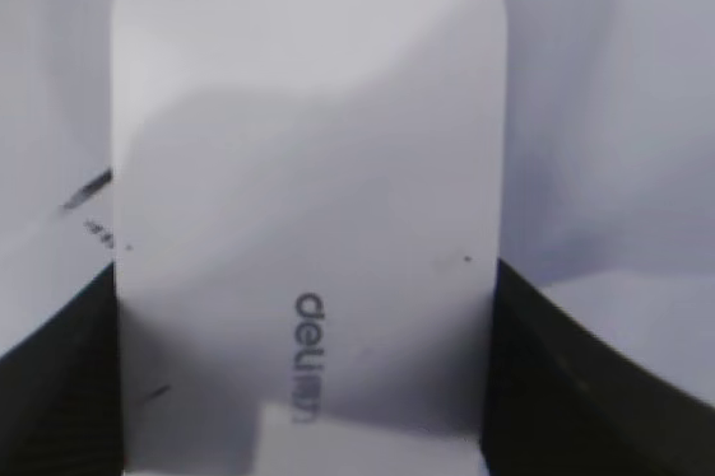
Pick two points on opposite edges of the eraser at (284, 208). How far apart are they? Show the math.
True span ≈ 6.2 cm
Endpoints: (114, 208), (500, 208)
Span in the image = 500 - 114 = 386 px
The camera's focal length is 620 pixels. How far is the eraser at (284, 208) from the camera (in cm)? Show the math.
Distance from the camera = focal length · true span / span in the image = 620 · 6.2 / 386 = 10.0 cm
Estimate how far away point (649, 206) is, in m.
0.138
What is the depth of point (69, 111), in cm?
13.2
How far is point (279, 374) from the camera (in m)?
0.105
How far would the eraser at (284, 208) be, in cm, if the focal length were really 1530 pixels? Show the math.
Distance from the camera = focal length · true span / span in the image = 1530 · 6.2 / 386 = 24.6 cm
